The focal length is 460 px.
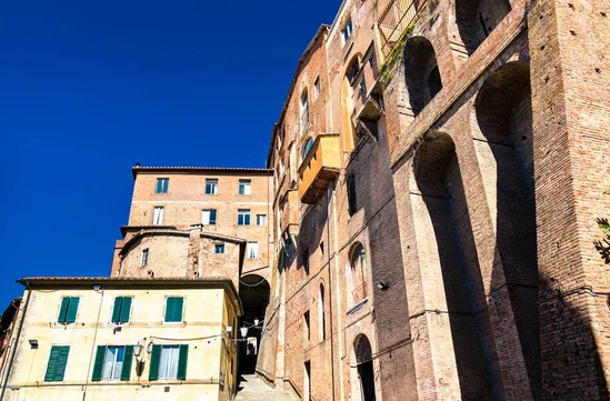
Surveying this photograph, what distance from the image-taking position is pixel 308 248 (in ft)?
91.6

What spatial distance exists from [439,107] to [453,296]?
5637 millimetres

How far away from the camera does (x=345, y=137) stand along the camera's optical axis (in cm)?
2445

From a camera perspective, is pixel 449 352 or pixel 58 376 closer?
pixel 449 352

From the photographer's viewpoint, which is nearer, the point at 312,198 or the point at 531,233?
the point at 531,233

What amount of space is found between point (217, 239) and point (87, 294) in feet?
42.1

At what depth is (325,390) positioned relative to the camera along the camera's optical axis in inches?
836

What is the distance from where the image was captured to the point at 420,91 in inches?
661

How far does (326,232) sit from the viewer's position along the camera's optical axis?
80.5ft

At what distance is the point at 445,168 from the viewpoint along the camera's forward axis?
15.3 meters

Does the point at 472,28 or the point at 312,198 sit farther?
the point at 312,198

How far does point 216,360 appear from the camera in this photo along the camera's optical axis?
802 inches

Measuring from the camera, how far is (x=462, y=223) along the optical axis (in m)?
14.4

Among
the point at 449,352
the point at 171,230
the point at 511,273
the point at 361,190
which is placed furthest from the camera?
the point at 171,230

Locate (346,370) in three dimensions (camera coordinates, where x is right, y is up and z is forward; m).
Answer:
(1.73, -7.19, 19.44)

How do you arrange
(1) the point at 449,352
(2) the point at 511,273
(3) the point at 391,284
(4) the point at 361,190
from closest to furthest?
(2) the point at 511,273 < (1) the point at 449,352 < (3) the point at 391,284 < (4) the point at 361,190

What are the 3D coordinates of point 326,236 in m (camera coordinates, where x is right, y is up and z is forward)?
(1.11, -1.88, 24.42)

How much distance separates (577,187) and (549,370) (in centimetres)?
320

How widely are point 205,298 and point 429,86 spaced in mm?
13707

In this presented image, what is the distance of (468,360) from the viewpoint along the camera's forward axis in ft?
42.0

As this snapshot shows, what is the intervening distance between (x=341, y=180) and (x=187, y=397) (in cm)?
1238

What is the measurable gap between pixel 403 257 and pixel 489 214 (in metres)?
3.90

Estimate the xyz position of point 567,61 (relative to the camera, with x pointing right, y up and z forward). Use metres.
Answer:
(5.15, 2.73, 9.23)
